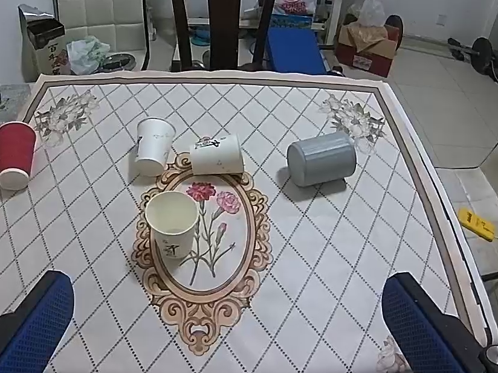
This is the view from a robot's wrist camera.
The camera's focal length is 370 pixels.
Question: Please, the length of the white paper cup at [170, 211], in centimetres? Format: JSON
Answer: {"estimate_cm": 10.4}

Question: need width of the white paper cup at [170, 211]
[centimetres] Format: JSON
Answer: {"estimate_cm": 6.8}

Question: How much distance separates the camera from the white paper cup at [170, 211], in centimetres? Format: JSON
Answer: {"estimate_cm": 52.9}

